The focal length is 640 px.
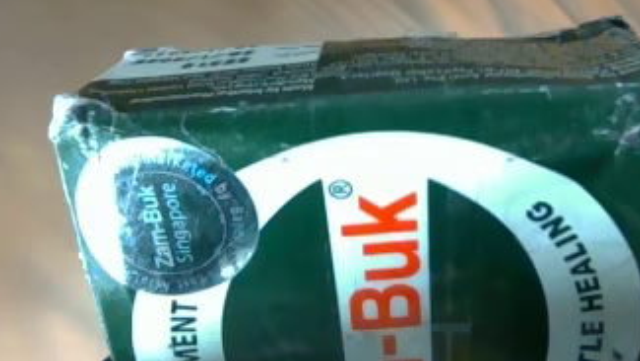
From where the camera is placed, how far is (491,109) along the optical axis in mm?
60

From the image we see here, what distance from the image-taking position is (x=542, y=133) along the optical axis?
0.06 metres

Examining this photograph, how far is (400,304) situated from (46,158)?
27.7 cm

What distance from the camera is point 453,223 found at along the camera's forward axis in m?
0.06

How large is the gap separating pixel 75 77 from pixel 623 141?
0.27m

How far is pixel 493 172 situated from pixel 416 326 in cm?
1.9

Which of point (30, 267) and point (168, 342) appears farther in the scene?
point (30, 267)

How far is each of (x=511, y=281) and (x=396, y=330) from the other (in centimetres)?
1.3

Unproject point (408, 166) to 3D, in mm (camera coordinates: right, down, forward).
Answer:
(9, -1, 62)

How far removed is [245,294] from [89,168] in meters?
0.02

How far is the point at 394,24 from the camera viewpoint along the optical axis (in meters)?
0.20

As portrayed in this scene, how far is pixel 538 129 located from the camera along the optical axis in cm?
6.0

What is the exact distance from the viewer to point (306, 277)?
6.8 cm

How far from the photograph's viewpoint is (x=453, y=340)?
2.74 inches

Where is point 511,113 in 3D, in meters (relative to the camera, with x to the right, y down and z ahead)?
(0.018, -0.006, 0.060)

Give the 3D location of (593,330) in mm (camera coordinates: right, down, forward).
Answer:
(29, 16, 67)

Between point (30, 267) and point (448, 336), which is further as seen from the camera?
point (30, 267)

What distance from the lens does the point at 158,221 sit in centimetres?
6.7

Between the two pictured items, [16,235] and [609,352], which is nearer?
[609,352]

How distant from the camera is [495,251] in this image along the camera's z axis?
0.213 ft

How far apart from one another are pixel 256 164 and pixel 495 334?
0.102 feet
